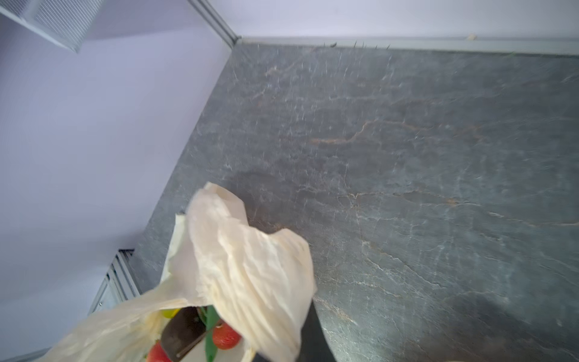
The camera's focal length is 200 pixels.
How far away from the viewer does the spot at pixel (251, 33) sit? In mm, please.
The spot at pixel (251, 33) sits about 590mm away.
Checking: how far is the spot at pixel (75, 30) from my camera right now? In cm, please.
Approximately 32.9cm.
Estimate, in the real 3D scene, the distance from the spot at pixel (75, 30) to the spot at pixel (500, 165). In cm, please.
Roughly 65.2cm.
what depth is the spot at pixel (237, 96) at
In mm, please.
555mm.
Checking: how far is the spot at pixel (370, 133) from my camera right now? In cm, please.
Somewhere near 34.6cm.
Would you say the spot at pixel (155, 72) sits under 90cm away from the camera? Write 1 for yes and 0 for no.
1
